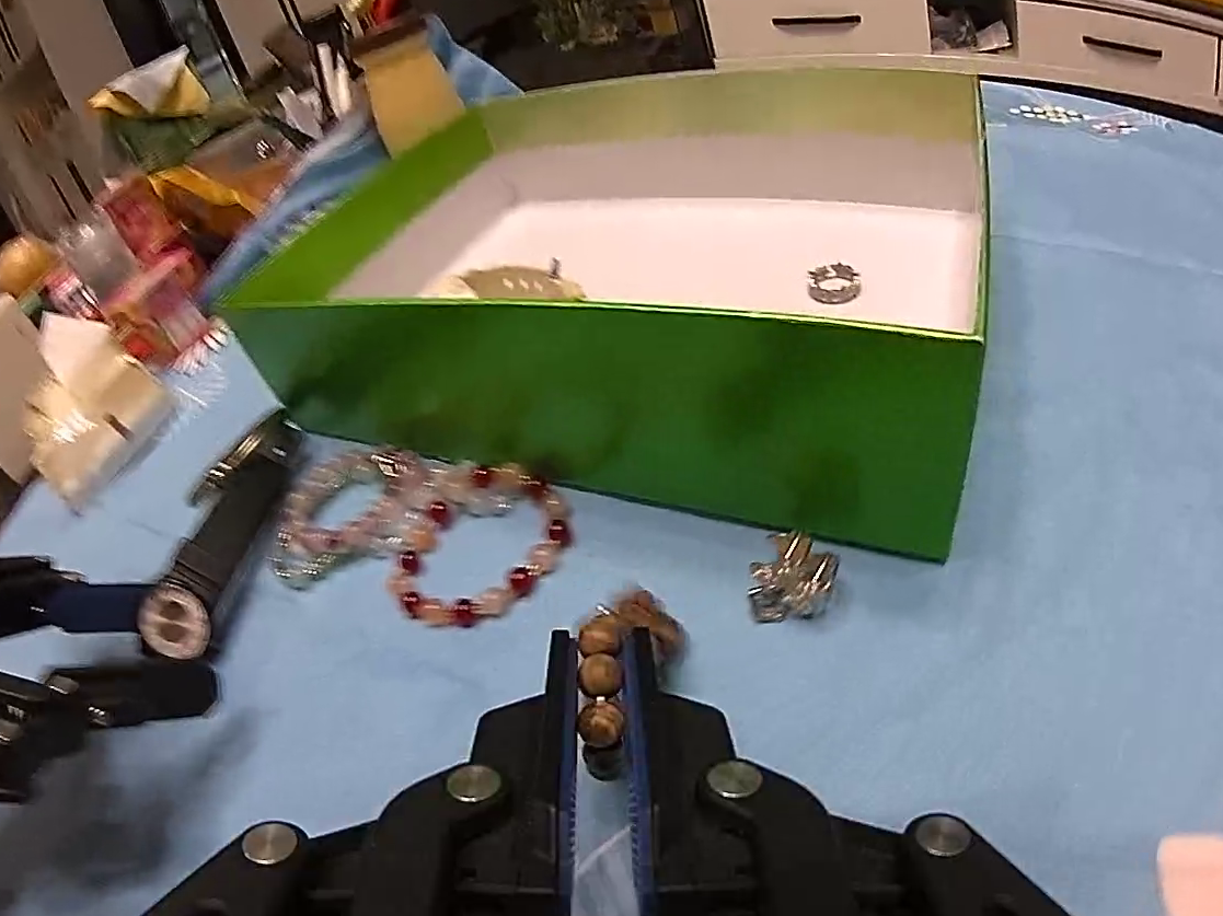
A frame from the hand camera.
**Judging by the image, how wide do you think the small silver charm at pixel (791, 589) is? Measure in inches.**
Approximately 0.9 inches.

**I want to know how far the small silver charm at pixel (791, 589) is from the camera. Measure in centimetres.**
Approximately 16.8 centimetres.

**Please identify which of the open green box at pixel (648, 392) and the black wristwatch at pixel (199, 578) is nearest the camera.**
The open green box.

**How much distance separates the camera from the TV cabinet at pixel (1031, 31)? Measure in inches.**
Approximately 44.8 inches.

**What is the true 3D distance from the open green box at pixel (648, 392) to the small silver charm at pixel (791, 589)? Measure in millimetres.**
Approximately 62 millimetres.

